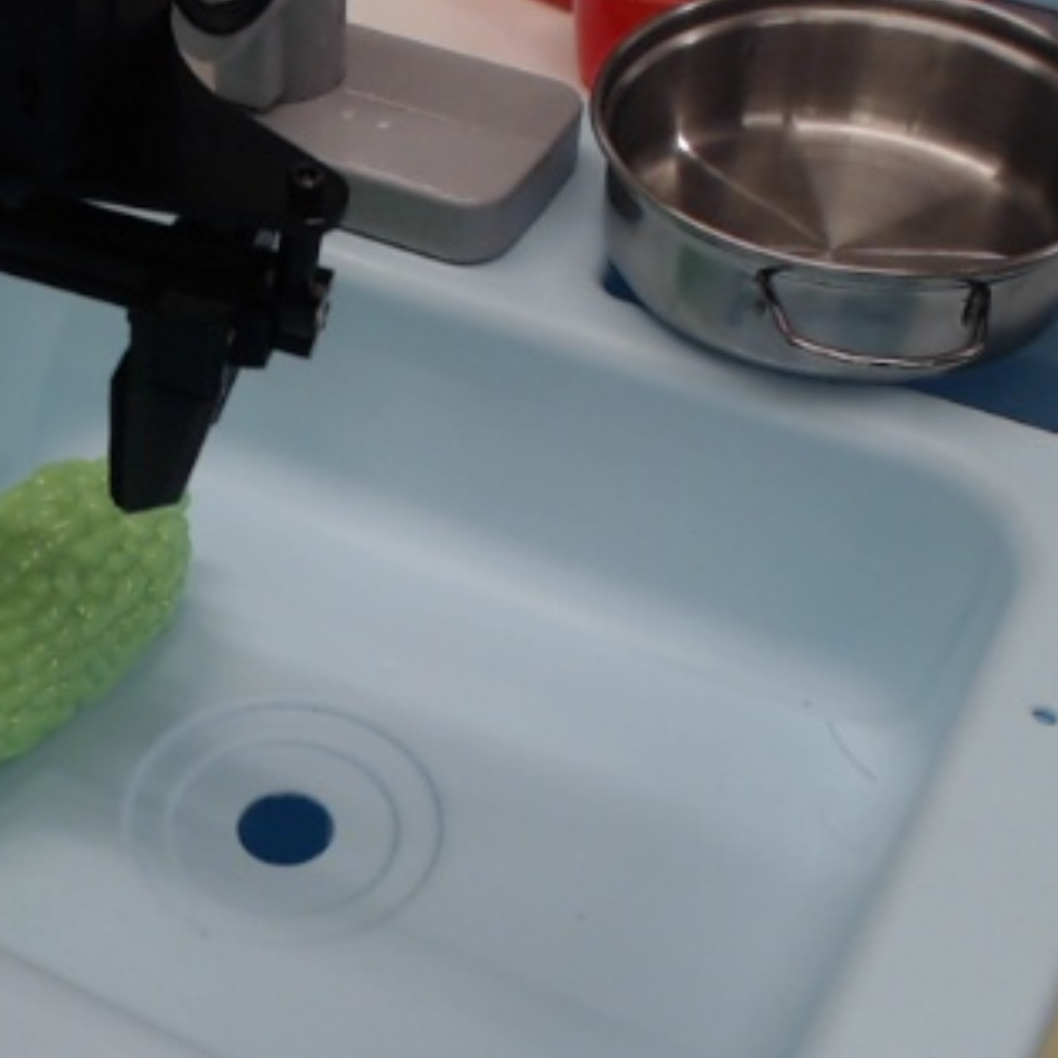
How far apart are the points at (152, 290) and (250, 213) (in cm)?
2.2
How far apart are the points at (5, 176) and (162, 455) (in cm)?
5.4
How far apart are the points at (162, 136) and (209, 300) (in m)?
0.025
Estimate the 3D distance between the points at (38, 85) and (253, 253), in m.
0.043
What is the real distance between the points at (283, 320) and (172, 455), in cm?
3.1
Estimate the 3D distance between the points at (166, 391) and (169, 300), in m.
0.017
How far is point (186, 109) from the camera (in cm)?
29.9
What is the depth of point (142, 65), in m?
0.304
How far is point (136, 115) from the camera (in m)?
0.297
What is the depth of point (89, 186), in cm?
28.7
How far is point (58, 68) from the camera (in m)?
0.273
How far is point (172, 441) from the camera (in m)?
0.317
